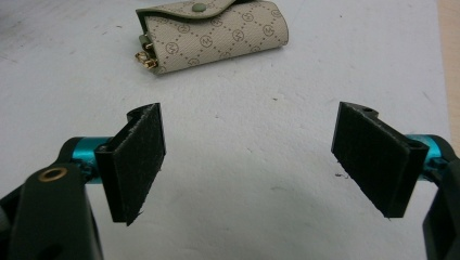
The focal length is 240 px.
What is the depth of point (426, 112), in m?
0.15
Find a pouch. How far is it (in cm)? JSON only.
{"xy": [217, 35], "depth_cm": 16.7}
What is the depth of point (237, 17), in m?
0.17
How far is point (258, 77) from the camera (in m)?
0.17
